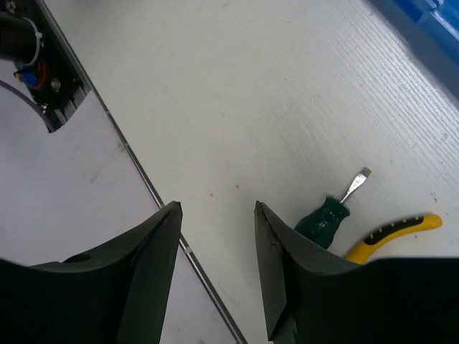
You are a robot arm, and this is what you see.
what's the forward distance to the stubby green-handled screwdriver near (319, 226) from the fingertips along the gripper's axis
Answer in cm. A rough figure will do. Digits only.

4

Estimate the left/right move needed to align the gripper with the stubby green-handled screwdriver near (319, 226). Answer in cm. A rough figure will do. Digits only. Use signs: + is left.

-8

